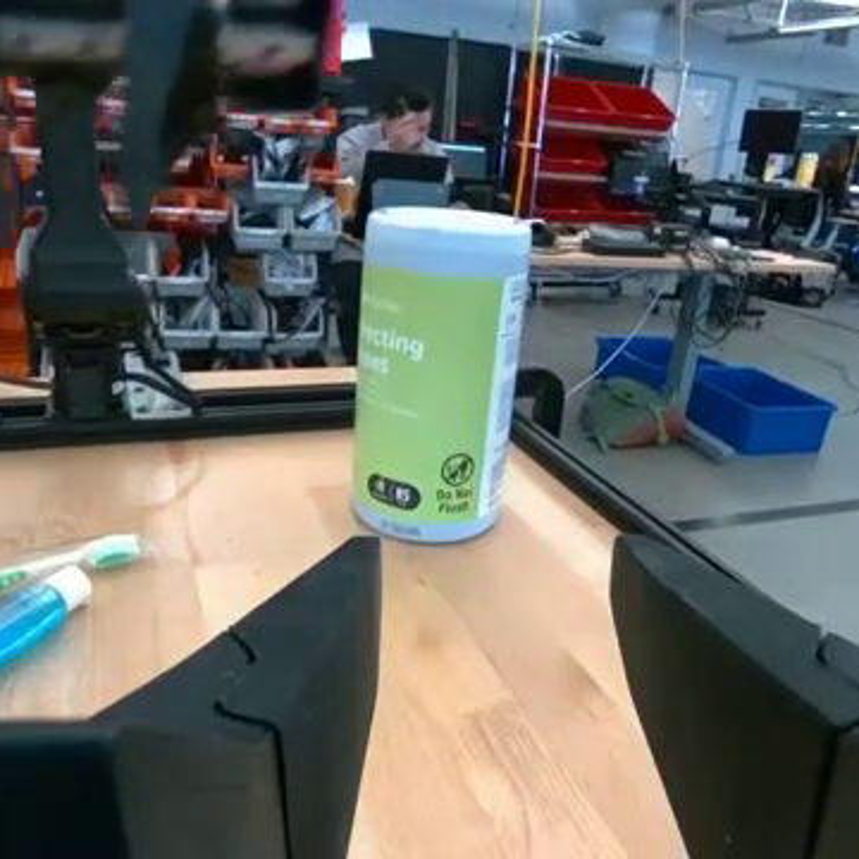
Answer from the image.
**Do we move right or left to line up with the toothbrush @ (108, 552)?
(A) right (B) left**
B

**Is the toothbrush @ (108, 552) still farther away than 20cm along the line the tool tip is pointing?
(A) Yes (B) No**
A

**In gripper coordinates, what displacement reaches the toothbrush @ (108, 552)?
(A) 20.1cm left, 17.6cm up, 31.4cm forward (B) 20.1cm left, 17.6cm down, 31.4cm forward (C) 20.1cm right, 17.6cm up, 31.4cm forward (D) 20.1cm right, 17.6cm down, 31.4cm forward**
B

